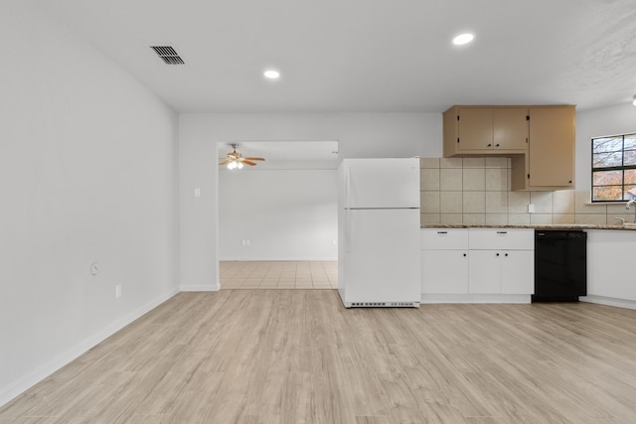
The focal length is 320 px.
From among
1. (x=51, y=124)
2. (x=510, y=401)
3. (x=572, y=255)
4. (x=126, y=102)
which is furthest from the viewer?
(x=572, y=255)

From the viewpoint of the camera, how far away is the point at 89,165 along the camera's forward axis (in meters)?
2.49

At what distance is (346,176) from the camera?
349 centimetres

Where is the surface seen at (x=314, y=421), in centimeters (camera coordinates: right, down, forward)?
(-2, 104, 158)

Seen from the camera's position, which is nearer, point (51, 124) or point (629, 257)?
point (51, 124)

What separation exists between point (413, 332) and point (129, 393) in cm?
216

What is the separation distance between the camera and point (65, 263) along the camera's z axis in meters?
2.21

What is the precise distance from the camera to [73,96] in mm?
2301

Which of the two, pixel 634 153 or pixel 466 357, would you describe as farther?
pixel 634 153

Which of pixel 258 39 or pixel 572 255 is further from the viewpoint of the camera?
pixel 572 255

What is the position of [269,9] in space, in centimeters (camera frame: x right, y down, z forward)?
(-32, -133, 209)

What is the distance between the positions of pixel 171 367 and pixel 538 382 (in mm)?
2342

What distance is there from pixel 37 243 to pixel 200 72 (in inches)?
76.9

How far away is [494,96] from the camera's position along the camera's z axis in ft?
12.1

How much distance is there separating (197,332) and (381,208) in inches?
86.1

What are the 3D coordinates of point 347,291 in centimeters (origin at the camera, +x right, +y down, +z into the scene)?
(32, 87, 349)

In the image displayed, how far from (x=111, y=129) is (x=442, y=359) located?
3259 millimetres

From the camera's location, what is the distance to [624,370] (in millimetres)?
2104

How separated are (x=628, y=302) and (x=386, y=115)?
347cm

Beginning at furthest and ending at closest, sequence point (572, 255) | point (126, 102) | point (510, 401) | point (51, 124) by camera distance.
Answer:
point (572, 255), point (126, 102), point (51, 124), point (510, 401)

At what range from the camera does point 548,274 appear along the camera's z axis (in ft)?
12.0

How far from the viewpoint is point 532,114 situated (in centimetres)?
395

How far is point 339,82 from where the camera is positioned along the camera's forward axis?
328 centimetres
